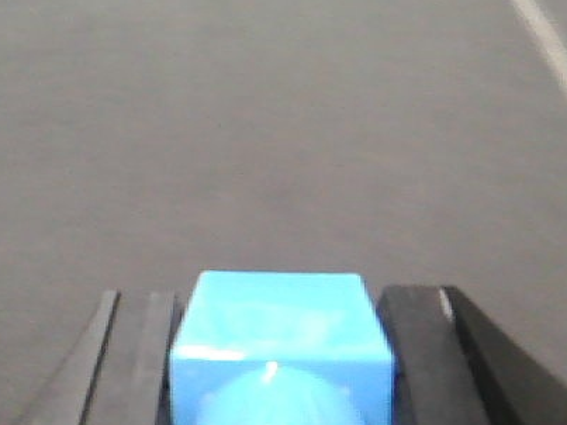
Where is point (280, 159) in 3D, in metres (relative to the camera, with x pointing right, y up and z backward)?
(-0.003, 0.051, -0.674)

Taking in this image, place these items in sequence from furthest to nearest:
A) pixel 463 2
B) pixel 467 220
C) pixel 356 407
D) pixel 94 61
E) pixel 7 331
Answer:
pixel 463 2
pixel 94 61
pixel 467 220
pixel 7 331
pixel 356 407

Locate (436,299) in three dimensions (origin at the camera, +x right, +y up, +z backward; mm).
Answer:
(24, -13, -112)

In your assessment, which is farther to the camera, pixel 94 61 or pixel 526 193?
pixel 94 61

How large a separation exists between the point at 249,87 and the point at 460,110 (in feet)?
0.75

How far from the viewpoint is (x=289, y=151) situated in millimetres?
686

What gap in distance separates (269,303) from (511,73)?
745mm

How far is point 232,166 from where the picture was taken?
668mm

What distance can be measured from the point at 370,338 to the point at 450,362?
11mm

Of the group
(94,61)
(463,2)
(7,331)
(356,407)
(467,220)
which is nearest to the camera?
(356,407)

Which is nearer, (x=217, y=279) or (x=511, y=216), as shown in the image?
(x=217, y=279)

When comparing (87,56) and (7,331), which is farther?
(87,56)

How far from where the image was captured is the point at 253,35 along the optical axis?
0.86 m

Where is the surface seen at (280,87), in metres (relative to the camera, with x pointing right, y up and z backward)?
(-0.003, 0.139, -0.769)

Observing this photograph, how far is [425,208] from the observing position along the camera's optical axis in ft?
2.04

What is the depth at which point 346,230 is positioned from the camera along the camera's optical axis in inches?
23.72

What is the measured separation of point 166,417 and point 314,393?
0.064 feet

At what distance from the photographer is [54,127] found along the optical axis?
2.347 feet

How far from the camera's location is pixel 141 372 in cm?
9.5

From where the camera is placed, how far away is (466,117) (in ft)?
2.38

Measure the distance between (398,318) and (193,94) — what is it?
68.0cm

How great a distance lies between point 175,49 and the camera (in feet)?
2.73
